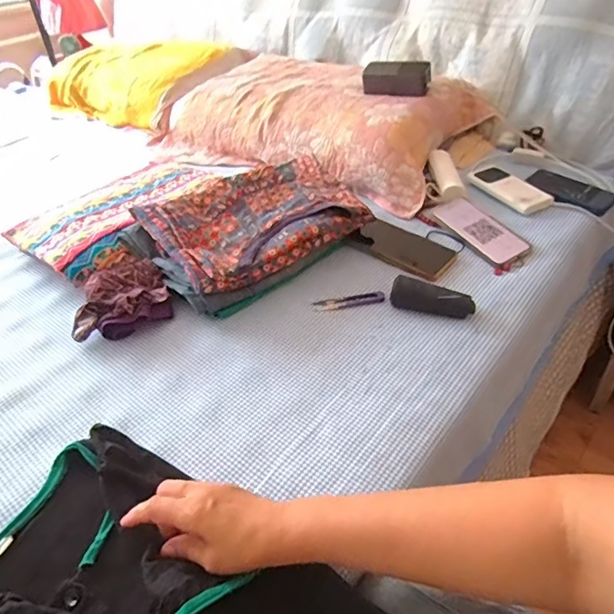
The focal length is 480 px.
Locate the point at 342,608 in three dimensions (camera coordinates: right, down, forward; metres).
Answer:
(0.028, 0.242, 0.382)

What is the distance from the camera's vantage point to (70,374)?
1.928 feet

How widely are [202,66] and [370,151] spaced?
0.624 metres

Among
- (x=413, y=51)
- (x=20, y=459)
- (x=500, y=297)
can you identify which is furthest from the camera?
(x=413, y=51)

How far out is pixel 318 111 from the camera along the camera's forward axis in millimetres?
944

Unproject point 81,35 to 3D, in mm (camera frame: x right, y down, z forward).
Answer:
(-989, -1194, 2090)

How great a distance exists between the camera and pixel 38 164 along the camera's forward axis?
1147 mm

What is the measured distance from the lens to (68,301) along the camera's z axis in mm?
703

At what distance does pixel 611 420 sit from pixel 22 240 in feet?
3.958

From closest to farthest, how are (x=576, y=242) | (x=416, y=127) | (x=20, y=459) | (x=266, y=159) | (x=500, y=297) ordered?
1. (x=20, y=459)
2. (x=500, y=297)
3. (x=576, y=242)
4. (x=416, y=127)
5. (x=266, y=159)

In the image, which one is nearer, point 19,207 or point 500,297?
point 500,297

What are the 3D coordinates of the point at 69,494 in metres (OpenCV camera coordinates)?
(-0.237, 0.186, 0.474)

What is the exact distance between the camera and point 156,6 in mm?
1576

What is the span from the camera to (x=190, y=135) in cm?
112.0

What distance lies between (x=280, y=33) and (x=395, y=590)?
134.6 cm

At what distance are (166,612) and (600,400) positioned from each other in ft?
3.408

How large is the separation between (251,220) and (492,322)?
373 millimetres

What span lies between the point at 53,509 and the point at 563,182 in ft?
3.015

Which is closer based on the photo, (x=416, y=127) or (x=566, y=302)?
(x=566, y=302)

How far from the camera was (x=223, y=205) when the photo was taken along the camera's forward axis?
0.733m

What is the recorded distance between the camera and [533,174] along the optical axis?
890 mm

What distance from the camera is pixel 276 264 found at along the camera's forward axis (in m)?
0.681

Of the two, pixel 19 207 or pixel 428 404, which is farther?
pixel 19 207
